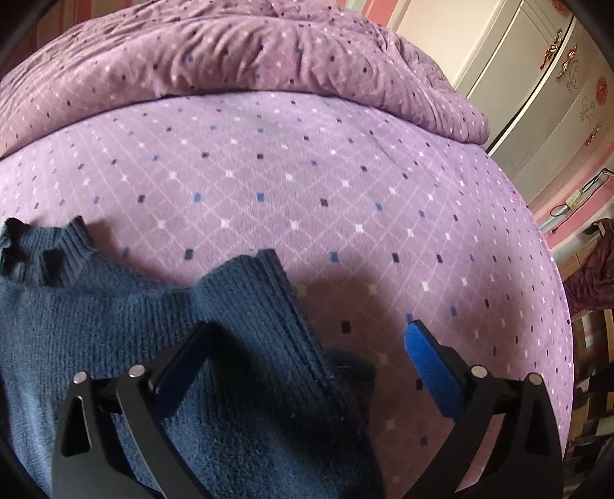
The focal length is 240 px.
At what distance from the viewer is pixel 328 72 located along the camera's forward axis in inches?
10.48

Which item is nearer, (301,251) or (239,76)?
(301,251)

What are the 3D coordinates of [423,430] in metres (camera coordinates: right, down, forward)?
(0.085, 0.130, 0.121)

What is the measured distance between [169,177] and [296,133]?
14.5 centimetres

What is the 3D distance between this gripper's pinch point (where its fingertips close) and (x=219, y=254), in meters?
0.074

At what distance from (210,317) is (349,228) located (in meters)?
0.123

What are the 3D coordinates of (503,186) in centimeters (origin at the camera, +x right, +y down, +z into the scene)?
(41.9, -14.0, 36.2)

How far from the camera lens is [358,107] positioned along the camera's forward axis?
0.324 m

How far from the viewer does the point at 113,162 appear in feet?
0.548

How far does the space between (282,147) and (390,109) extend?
0.236m

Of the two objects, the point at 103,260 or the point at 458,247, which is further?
the point at 458,247

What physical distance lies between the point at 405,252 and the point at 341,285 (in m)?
0.069

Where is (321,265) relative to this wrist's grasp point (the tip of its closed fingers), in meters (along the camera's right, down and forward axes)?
(0.008, -0.027, 0.037)

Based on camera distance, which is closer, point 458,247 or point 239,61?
point 458,247

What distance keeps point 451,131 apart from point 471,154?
0.233 ft

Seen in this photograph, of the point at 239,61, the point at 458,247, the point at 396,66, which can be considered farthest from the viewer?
the point at 396,66

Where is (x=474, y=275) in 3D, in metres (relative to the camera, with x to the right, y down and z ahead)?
(0.169, 0.024, 0.196)

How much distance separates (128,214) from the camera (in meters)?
0.148

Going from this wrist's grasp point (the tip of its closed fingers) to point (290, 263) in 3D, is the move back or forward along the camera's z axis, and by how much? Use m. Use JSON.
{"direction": "forward", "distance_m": 0.033}

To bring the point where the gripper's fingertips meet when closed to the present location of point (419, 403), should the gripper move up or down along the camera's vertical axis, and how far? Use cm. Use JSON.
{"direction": "down", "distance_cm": 7.3}

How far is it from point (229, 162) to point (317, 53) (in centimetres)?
22.0

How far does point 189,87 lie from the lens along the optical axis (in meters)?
0.241

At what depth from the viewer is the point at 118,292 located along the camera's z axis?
0.358ft

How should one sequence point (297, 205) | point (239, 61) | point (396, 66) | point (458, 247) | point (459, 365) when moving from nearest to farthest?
1. point (459, 365)
2. point (297, 205)
3. point (458, 247)
4. point (239, 61)
5. point (396, 66)

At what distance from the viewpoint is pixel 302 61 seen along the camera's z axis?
0.830 feet

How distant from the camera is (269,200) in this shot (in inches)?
7.25

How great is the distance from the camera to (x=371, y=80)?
27.8 centimetres
